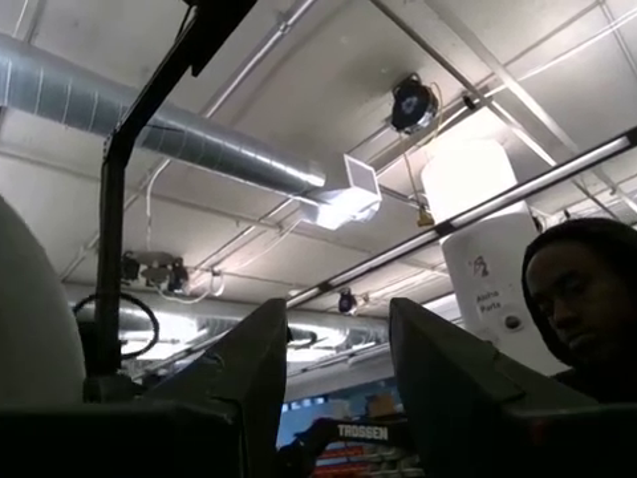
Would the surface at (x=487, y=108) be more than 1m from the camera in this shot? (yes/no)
yes
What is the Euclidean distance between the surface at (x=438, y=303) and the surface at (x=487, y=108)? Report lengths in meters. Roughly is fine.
~2.8m
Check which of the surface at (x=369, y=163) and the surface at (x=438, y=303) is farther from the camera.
The surface at (x=438, y=303) sits farther back.
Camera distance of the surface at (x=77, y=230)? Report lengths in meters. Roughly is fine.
It's 2.9m away.
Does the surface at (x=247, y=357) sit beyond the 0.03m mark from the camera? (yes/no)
yes
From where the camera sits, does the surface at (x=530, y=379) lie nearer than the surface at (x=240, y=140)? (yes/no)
yes
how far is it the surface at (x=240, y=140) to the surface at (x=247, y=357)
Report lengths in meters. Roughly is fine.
2.1m
